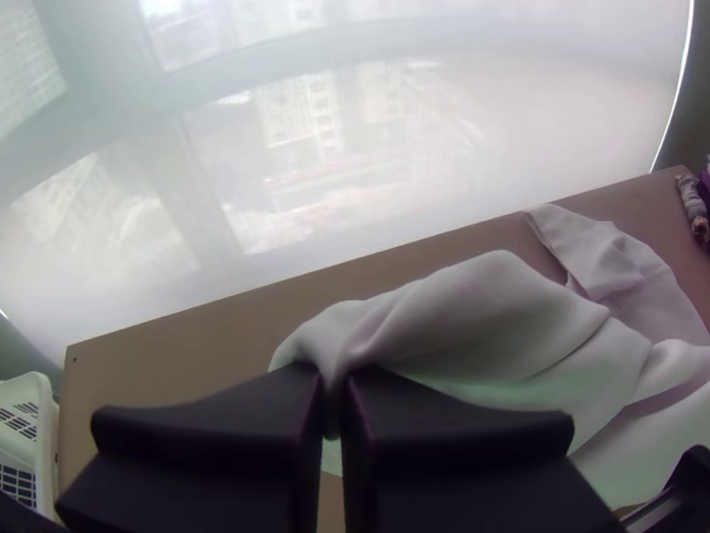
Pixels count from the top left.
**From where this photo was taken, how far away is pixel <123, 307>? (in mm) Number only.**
605

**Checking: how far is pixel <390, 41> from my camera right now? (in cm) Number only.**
41.6

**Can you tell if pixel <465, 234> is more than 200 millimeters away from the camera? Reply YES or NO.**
YES

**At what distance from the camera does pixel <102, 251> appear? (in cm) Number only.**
49.7

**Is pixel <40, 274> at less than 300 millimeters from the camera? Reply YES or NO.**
NO

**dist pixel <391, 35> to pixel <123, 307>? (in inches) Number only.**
28.4

